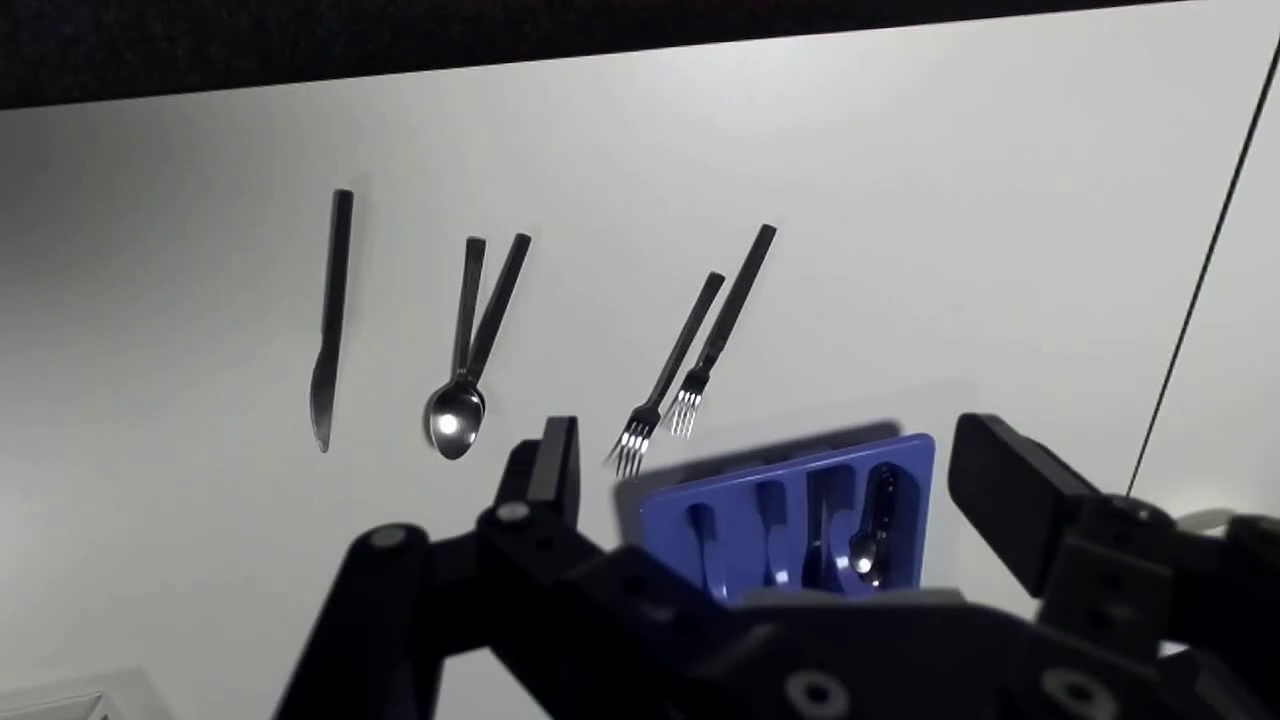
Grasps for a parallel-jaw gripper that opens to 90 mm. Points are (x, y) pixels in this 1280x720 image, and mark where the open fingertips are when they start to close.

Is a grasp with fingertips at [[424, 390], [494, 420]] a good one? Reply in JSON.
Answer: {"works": true}

